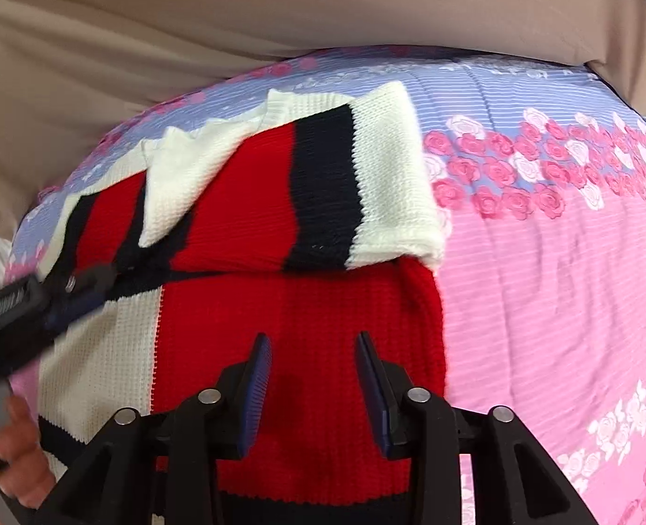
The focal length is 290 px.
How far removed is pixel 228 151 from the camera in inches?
9.68

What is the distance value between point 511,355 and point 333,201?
0.521ft

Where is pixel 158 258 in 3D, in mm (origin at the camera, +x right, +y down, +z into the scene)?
(-140, -4, 219)

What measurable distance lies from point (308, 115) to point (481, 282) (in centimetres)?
21.0

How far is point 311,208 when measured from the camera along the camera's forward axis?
7.88 inches

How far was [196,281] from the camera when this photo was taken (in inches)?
8.40

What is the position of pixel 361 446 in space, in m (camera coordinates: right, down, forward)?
(0.024, 0.108, 0.146)

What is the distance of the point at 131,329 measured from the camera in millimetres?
210

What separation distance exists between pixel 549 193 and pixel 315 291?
0.219 metres

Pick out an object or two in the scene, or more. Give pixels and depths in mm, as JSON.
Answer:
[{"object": "knit sweater", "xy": [300, 320], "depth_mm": 186}]

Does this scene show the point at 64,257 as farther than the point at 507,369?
Yes

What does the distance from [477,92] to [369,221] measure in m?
0.235

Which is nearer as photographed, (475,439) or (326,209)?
(475,439)

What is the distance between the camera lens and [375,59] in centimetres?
33.6

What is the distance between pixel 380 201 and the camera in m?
0.185

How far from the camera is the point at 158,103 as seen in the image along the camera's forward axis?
0.421 metres

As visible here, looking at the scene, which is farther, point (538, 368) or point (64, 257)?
point (64, 257)

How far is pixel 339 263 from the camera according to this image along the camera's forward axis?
0.181m
